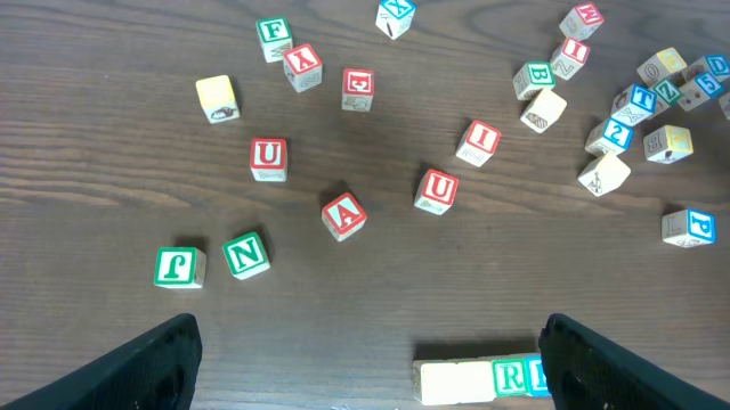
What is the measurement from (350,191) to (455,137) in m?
0.133

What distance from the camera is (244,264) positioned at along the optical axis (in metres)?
0.303

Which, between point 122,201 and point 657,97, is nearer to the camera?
point 122,201

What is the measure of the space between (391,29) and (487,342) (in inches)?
13.74

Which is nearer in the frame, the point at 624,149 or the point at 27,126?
the point at 27,126

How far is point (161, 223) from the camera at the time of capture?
13.16 inches

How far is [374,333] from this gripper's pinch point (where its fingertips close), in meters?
0.248

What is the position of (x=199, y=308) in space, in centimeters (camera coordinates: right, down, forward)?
(-14.4, 8.8, 31.7)

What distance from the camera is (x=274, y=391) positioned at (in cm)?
30.6

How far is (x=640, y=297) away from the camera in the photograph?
0.374 m

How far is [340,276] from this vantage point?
1.119ft

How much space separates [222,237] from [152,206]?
0.071m

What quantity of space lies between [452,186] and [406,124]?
0.093 m

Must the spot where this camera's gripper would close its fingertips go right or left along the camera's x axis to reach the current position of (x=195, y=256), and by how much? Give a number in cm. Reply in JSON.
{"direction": "left", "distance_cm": 13.9}

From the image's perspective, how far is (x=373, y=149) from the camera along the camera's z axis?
385mm

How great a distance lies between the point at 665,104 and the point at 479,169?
236 mm

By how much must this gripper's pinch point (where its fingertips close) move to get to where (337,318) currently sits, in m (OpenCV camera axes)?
(-0.025, 0.066, 0.234)

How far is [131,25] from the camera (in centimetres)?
39.3

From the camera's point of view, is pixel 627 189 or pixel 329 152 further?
pixel 627 189

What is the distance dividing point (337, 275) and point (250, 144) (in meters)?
0.156

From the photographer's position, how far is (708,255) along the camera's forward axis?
39.9 centimetres

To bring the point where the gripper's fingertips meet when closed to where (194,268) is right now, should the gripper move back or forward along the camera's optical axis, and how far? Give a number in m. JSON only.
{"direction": "forward", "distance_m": 0.204}

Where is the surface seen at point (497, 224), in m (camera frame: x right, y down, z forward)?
(0.134, 0.019, 0.378)

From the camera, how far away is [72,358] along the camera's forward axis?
0.961ft

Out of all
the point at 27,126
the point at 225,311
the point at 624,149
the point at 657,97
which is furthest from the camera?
the point at 657,97

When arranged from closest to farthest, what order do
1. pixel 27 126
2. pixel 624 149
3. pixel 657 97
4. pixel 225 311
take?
pixel 225 311
pixel 27 126
pixel 624 149
pixel 657 97

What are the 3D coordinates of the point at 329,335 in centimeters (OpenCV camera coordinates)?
(-3.3, 11.3, 32.4)
